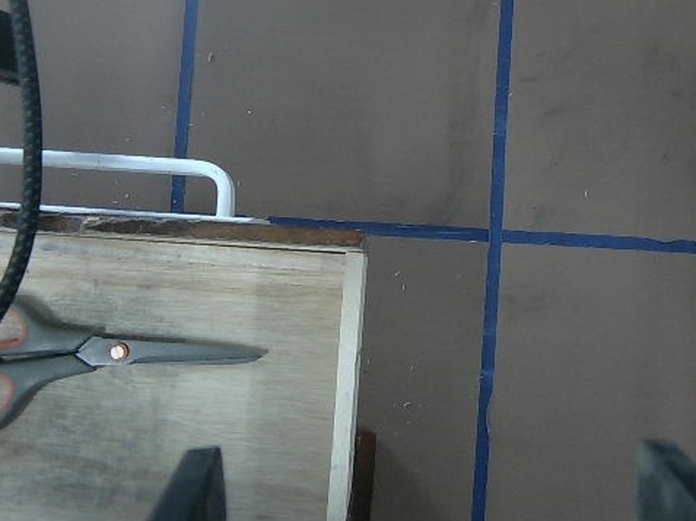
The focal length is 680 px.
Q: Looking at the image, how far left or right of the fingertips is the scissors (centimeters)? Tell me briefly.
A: About 20.7 cm to the left.
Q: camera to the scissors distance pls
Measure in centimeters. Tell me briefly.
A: Somewhere near 38.1 cm.
